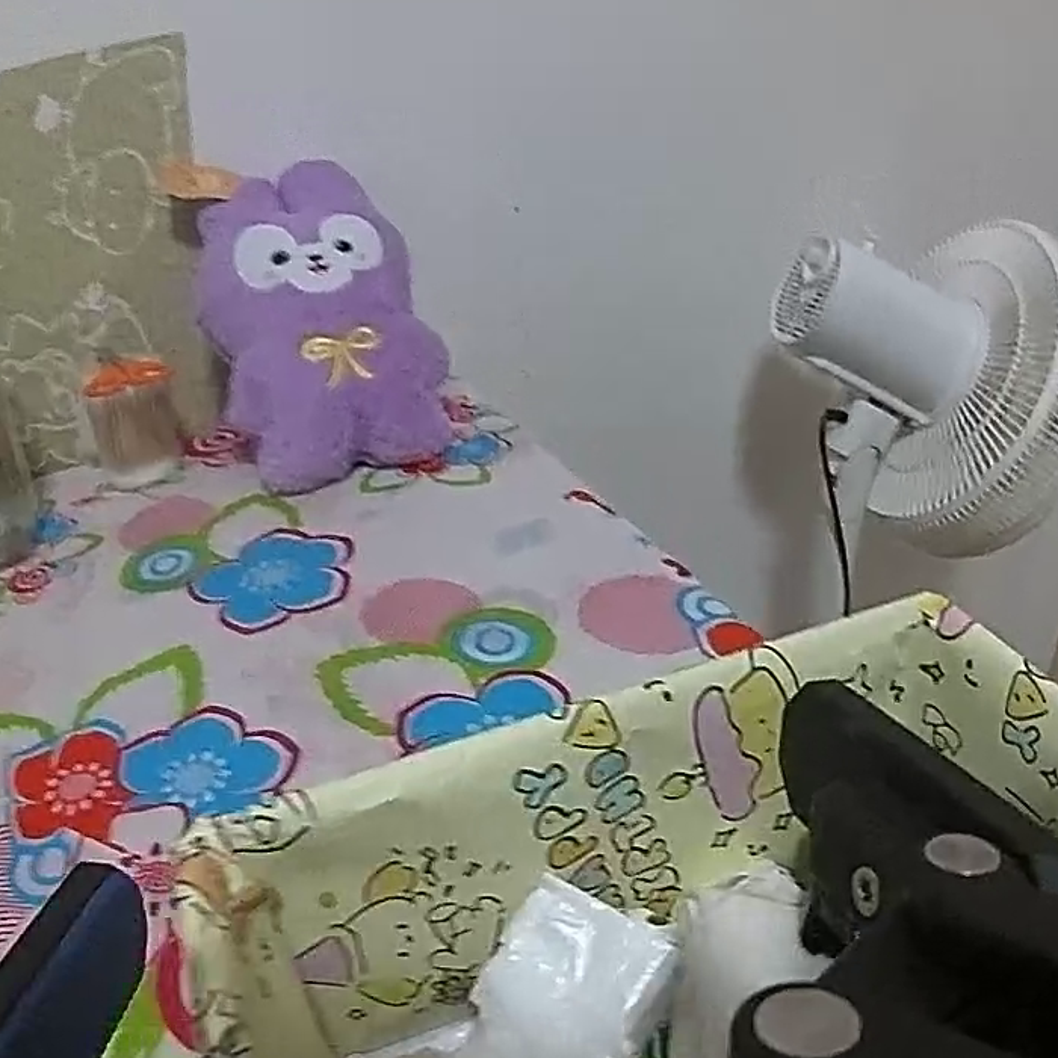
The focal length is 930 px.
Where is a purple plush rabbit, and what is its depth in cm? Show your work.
Pixel: (300, 281)
Opposite edges: (219, 348), (409, 298)
Apparent size = sqrt((409 - 219)^2 + (348 - 298)^2) = 196 px
True size: about 11.8 cm
Distance = focal length * true size / apparent size = 930 * 11.8 / 196 = 56.0 cm
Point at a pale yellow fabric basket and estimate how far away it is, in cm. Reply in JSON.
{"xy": [342, 916], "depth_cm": 19.0}
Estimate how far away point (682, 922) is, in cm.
21.0
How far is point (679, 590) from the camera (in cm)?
41.6
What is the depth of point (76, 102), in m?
0.490
